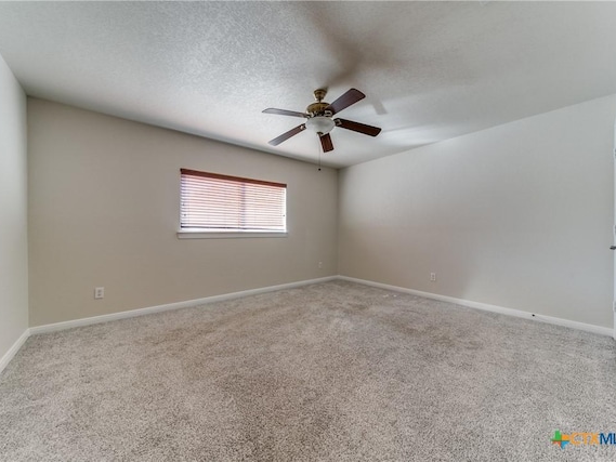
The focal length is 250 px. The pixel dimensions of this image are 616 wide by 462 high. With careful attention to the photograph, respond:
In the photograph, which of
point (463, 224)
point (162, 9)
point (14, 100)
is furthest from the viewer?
point (463, 224)

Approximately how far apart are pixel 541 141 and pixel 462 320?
217 cm

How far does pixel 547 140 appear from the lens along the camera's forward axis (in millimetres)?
2906

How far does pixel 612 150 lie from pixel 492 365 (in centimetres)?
240

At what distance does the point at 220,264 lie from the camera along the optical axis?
360 centimetres

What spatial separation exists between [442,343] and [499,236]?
5.70 ft

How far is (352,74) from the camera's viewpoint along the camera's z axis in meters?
2.10

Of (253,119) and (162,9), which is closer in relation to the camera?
(162,9)

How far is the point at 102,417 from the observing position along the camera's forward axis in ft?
4.41

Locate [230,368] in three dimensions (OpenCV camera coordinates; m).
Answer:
(-0.58, 1.02, 1.86)

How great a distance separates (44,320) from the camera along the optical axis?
2.39 m

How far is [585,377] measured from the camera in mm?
1865

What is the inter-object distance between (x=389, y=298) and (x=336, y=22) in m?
3.38

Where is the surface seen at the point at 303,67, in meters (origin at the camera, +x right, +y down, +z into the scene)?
(-0.04, -1.29, 2.00)

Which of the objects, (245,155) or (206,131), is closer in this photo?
(206,131)

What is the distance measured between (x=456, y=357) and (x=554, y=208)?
2.08 m

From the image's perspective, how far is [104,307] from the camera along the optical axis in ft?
8.84

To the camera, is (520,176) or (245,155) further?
(245,155)

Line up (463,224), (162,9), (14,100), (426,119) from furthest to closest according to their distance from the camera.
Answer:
1. (463,224)
2. (426,119)
3. (14,100)
4. (162,9)

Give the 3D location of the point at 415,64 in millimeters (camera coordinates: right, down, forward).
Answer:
(819, -1291, 2012)

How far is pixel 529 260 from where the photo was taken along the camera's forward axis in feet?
9.94

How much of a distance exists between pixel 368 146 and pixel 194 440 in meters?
3.79

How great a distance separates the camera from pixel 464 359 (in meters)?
2.06
